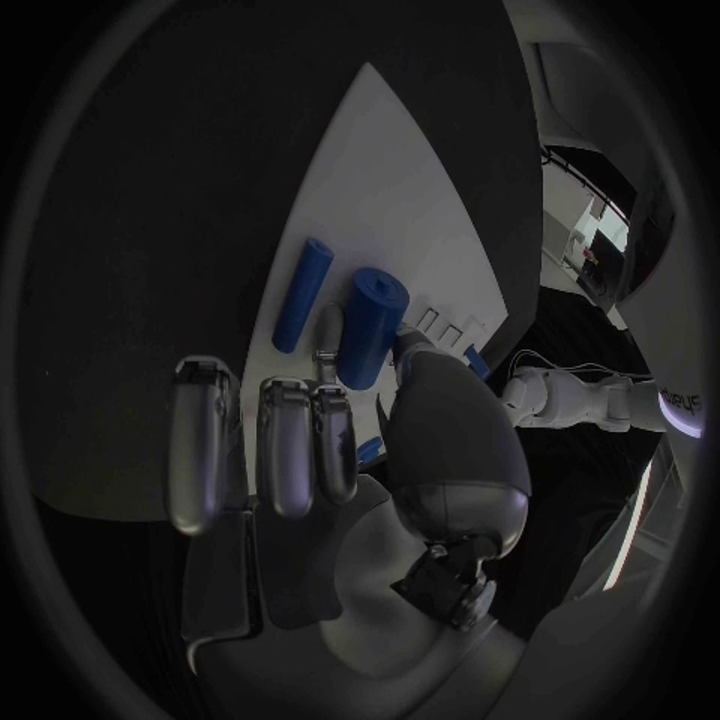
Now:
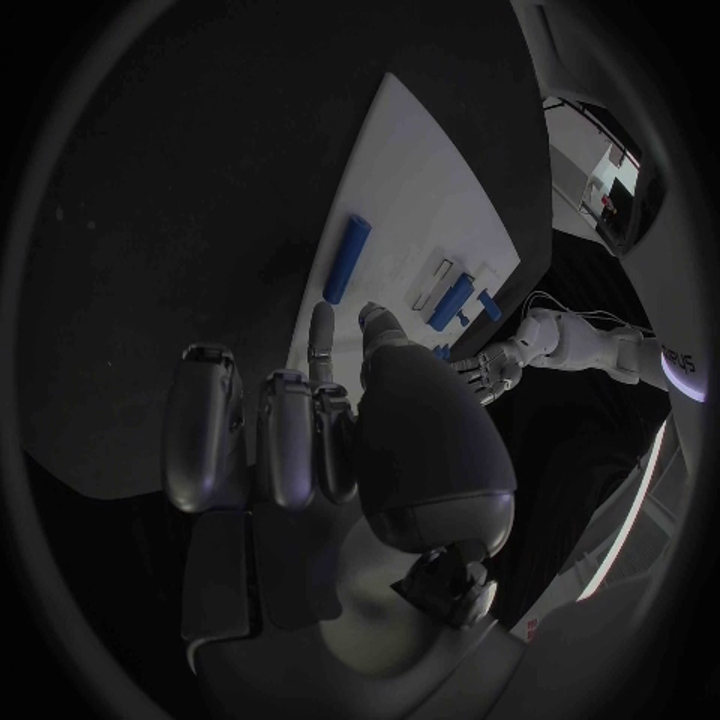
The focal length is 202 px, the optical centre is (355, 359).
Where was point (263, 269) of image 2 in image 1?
[200, 296]
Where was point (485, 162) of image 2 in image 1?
[478, 197]
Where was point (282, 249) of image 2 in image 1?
[223, 274]
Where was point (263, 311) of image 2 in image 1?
[203, 349]
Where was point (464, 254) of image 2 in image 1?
[451, 304]
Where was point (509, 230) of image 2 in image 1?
[499, 280]
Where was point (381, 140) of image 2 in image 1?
[354, 145]
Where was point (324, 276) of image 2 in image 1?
[277, 316]
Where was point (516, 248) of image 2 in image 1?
[505, 300]
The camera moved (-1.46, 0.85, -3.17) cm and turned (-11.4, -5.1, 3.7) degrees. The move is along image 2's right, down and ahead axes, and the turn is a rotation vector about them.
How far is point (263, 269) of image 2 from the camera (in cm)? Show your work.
Match in image 1: (200, 296)
Lens distortion: too large to triangulate
Depth by eye ≈ 11.4 cm
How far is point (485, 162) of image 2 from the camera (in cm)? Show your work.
Match in image 1: (478, 197)
Lens distortion: too large to triangulate
Depth by eye ≈ 11.9 cm
